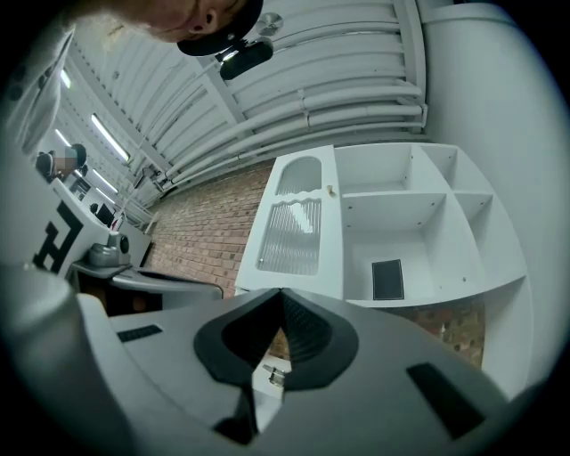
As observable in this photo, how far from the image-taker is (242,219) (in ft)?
3.253

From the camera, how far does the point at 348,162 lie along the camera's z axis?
23.46 inches

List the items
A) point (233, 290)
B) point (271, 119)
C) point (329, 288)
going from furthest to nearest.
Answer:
1. point (271, 119)
2. point (233, 290)
3. point (329, 288)

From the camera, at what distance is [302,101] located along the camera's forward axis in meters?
0.820

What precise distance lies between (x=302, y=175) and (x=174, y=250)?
1453 millimetres

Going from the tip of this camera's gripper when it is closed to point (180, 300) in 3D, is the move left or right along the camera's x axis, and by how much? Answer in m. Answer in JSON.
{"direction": "left", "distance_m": 0.078}

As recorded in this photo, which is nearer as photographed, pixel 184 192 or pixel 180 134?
pixel 180 134

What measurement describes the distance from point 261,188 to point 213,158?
0.859m

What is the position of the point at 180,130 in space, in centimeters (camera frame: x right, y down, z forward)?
(-153.7, -139.3, 145.0)

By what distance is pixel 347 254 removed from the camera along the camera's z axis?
535mm

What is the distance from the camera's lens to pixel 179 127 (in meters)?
1.410

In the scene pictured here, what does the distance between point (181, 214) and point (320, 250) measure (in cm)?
190.2

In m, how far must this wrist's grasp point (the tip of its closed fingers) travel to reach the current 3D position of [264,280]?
0.262

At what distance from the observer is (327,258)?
1.034 feet

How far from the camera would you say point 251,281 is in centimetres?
35.5

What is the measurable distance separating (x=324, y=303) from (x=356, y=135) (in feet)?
4.643

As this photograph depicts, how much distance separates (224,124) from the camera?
138.0 centimetres

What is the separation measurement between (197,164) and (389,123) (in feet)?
7.091

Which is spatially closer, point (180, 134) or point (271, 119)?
point (271, 119)

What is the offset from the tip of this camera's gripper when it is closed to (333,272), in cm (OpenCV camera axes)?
(12.2, 6.0, 18.6)

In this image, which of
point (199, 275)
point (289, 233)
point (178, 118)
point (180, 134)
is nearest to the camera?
point (289, 233)

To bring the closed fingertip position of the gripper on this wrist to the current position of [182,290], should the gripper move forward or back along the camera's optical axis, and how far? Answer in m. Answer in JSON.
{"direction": "back", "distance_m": 0.020}

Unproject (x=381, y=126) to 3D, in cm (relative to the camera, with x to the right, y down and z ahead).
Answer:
(80.6, -80.6, 81.9)

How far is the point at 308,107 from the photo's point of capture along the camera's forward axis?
845mm

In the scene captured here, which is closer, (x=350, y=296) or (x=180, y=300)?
(x=180, y=300)

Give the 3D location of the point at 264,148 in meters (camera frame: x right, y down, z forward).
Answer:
(-0.191, -0.762, 1.234)

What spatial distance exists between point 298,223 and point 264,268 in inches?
6.68
